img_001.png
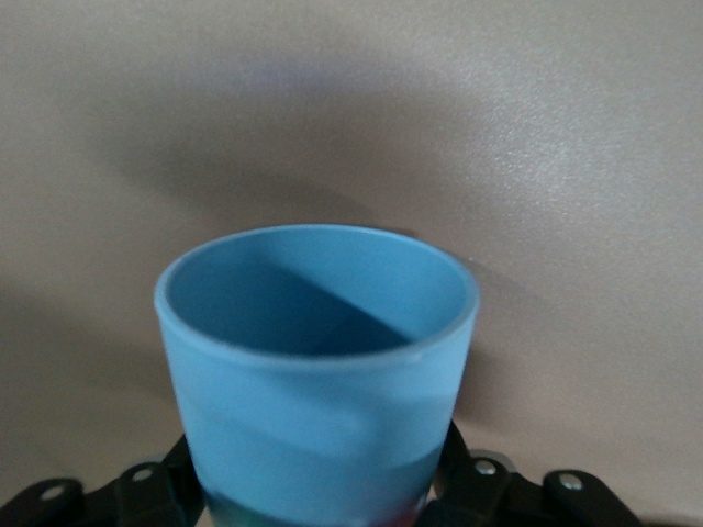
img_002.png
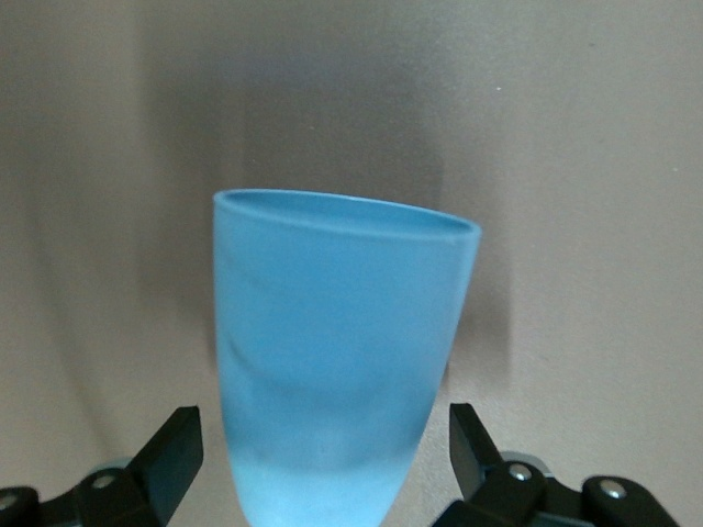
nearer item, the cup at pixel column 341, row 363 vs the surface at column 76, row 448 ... cup at pixel column 341, row 363
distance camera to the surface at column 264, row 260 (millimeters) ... 132
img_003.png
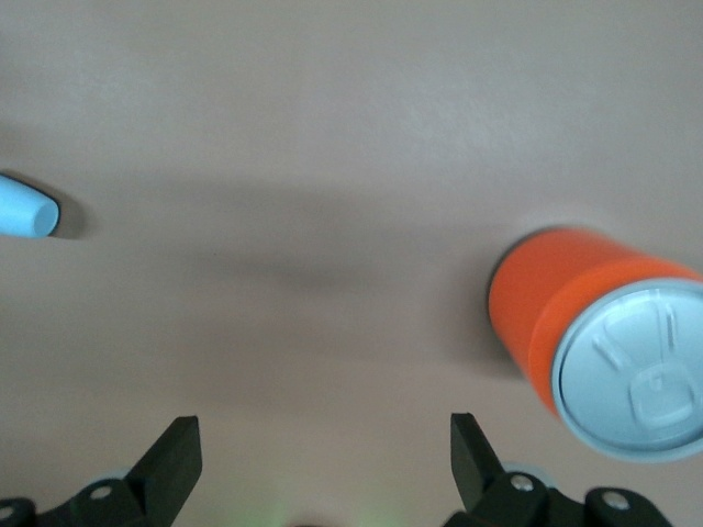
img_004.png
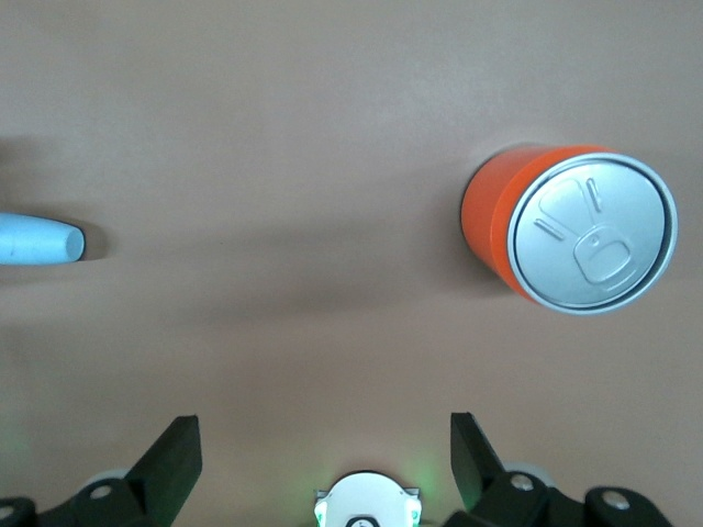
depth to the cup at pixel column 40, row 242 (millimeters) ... 602
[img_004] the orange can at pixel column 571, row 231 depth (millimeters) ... 415
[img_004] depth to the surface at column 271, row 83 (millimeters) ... 586
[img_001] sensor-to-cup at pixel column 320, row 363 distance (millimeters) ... 77
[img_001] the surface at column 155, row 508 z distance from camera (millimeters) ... 90
